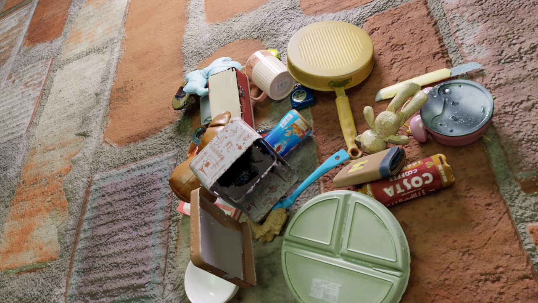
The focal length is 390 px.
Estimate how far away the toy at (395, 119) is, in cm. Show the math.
Endpoints: (355, 139), (428, 97)
Actual span ≈ 15.6 cm
Apparent span = sqrt((428 - 355)^2 + (139 - 97)^2) = 84 px
Depth = focal length * actual span / apparent span = 390 * 15.6 / 84 = 72.4 cm
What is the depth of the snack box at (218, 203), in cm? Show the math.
Endpoints: (178, 205), (242, 212)
Actual span ≈ 14.2 cm
Apparent span = sqrt((242 - 178)^2 + (212 - 205)^2) = 64 px
Depth = focal length * actual span / apparent span = 390 * 14.2 / 64 = 86.5 cm
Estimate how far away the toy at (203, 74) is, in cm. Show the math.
Endpoints: (183, 91), (239, 63)
Actual span ≈ 16.2 cm
Apparent span = sqrt((239 - 183)^2 + (91 - 63)^2) = 63 px
Depth = focal length * actual span / apparent span = 390 * 16.2 / 63 = 100.3 cm
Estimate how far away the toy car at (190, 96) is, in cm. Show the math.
Endpoints: (172, 100), (207, 77)
Actual span ≈ 11.4 cm
Apparent span = sqrt((207 - 172)^2 + (100 - 77)^2) = 42 px
Depth = focal length * actual span / apparent span = 390 * 11.4 / 42 = 105.9 cm
